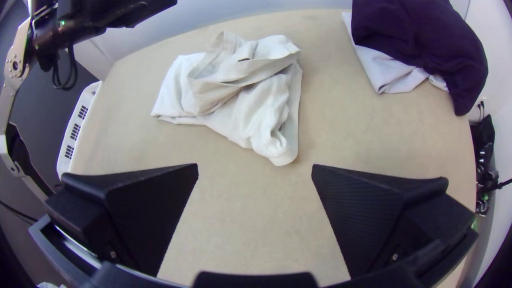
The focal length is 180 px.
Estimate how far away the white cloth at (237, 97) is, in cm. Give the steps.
Physical size ≈ 16.5 cm
Opposite edges: (223, 135), (261, 38)
Size in the image = sqrt((261 - 223)^2 + (135 - 38)^2) = 104 px
Distance from the camera = focal length * physical size / size in the image = 180 * 16.5 / 104 = 28.6 cm
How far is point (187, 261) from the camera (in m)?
0.208
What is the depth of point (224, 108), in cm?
28.7
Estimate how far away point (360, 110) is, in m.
0.236
